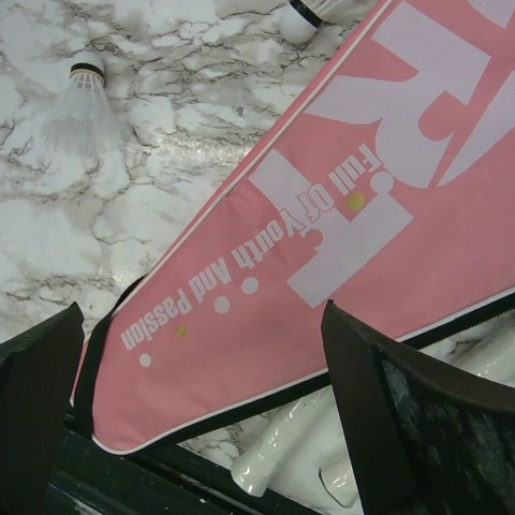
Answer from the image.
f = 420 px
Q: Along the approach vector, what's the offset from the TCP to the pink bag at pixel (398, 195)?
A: Estimated 109 millimetres.
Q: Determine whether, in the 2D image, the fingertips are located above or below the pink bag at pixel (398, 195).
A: In the 2D image, the fingertips are below the pink bag at pixel (398, 195).
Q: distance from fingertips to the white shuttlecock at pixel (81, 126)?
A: About 234 millimetres from the white shuttlecock at pixel (81, 126).
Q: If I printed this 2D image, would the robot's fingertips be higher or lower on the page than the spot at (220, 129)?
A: In the 2D image, the robot's fingertips appear lower than the spot at (220, 129).
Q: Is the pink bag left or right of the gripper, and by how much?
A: Roughly 114 millimetres right.
